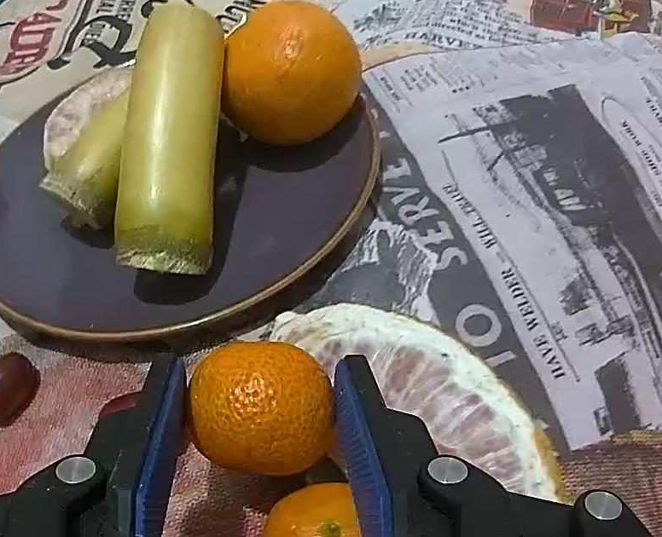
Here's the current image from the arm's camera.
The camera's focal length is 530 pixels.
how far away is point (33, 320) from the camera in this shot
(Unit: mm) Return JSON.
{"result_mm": 166}
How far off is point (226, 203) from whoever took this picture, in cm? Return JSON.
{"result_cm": 21.8}
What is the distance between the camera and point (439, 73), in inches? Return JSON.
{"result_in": 10.3}
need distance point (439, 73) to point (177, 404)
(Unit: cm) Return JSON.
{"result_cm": 22.3}
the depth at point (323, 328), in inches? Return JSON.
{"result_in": 6.2}
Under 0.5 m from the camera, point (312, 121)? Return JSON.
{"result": true}
